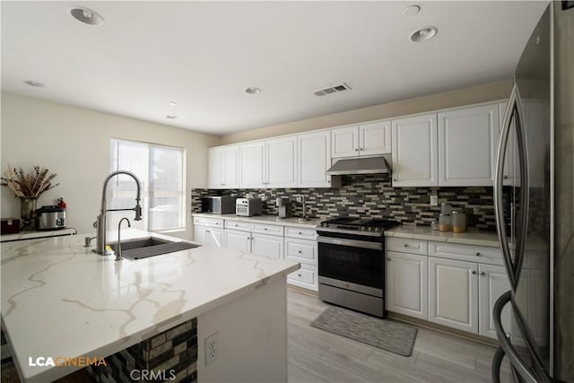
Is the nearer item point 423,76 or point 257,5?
point 257,5

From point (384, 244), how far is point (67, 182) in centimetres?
403

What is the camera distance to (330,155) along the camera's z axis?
3.41 m

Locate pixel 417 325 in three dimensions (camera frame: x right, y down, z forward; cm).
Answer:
(134, 137, 255)

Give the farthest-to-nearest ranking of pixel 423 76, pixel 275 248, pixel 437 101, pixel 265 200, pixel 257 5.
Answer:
pixel 265 200 → pixel 275 248 → pixel 437 101 → pixel 423 76 → pixel 257 5

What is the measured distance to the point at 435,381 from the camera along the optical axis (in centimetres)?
180

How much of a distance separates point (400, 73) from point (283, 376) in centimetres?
270

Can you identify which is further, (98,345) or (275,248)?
(275,248)

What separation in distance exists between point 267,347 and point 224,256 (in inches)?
23.0

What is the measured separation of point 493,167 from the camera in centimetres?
236

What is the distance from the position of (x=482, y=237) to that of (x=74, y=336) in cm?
286

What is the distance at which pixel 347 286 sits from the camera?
9.37 feet

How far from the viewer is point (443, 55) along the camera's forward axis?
6.93 ft

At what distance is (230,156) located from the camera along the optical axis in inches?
181

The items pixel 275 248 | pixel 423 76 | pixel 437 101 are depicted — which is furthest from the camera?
pixel 275 248

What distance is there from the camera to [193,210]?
4809 millimetres

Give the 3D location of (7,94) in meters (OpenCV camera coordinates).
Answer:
(-3.20, -1.11, 2.85)

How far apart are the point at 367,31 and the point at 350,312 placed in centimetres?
271

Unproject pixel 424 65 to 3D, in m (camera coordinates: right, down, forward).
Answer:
(1.27, -1.16, 2.29)

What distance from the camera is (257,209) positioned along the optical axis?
4.29 metres

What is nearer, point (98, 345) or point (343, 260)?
point (98, 345)

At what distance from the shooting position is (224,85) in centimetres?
270

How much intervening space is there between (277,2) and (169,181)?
3.77m
